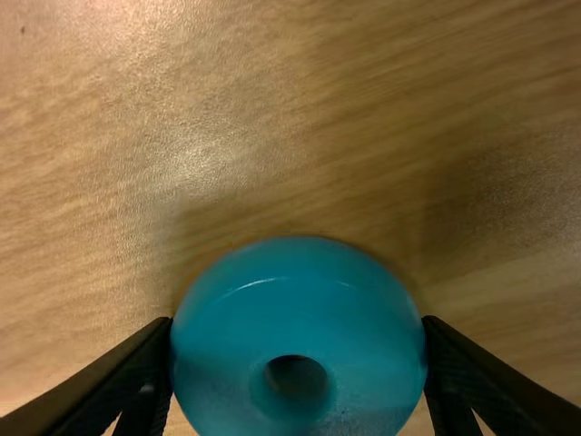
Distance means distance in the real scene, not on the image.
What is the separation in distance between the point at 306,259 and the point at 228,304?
20 millimetres

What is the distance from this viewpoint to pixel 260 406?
0.084 meters

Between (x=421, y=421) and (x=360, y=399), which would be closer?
(x=360, y=399)

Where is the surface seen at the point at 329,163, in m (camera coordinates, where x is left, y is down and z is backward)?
(-0.009, -0.013, -0.085)

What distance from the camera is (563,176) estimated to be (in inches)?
3.37

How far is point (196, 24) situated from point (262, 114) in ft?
0.077

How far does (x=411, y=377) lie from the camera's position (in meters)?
0.080

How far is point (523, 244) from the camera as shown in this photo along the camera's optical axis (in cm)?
9.1

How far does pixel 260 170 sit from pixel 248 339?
0.039 meters

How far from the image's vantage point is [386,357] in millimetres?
79

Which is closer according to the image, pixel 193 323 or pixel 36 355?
pixel 193 323

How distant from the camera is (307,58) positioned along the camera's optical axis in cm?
7.8

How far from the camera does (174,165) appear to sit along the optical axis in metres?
0.086

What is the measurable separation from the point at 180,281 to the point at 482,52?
3.60 inches

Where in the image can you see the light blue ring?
(300, 291)

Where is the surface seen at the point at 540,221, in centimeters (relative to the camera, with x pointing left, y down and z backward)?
(-6.3, 0.1, -8.9)

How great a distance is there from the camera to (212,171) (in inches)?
3.38
